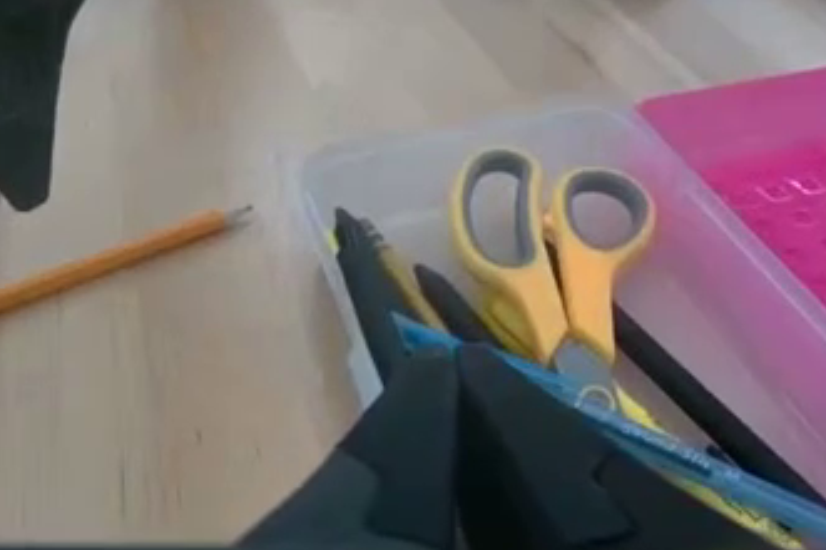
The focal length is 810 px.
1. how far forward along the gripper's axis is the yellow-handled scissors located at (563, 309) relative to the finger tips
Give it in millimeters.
Approx. 141 mm
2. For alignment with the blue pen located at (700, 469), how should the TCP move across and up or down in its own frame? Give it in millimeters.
77 mm to the right / 77 mm down
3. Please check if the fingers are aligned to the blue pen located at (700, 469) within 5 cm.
No
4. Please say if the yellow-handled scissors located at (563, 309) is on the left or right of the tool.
Right
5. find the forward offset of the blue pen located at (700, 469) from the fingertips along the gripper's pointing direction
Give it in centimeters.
Approx. 9.2 cm
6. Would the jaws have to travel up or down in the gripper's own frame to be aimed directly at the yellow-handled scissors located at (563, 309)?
Down
